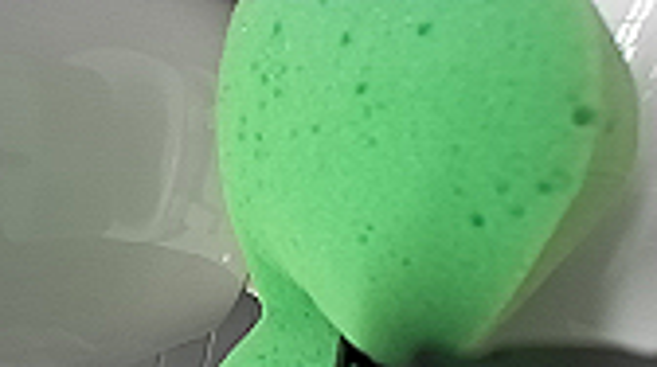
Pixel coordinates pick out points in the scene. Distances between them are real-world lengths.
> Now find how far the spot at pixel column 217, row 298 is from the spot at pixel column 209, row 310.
About 1.6 cm
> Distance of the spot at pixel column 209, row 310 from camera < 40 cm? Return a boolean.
True
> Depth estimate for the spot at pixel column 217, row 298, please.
About 32.0 cm
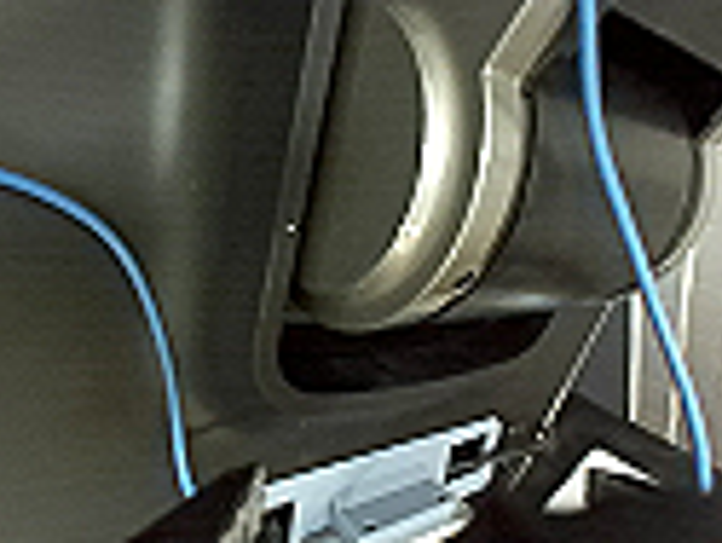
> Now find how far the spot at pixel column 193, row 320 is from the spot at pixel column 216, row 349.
About 1.4 cm
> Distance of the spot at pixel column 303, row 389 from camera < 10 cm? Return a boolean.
False
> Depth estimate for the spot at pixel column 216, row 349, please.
About 19.6 cm
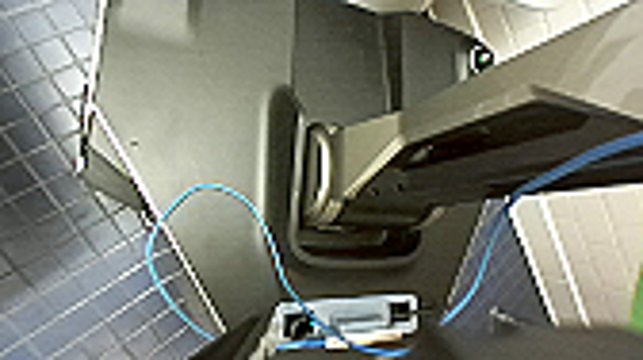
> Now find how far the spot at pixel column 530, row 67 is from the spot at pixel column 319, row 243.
About 33.4 cm
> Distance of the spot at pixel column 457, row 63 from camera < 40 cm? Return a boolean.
False
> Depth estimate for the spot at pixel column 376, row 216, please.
About 39.7 cm
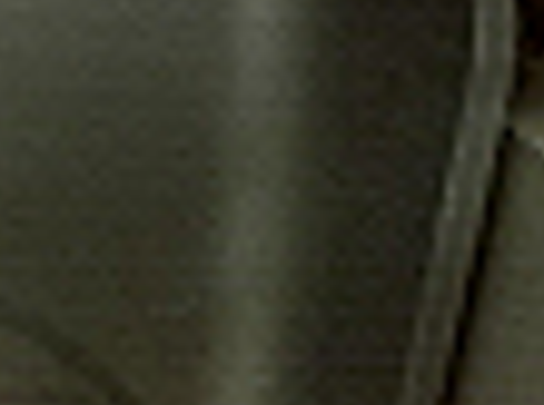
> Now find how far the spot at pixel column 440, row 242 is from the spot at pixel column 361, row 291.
About 2.4 cm
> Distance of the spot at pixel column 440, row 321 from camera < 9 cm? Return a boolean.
False
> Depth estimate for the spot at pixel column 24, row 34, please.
About 18.1 cm
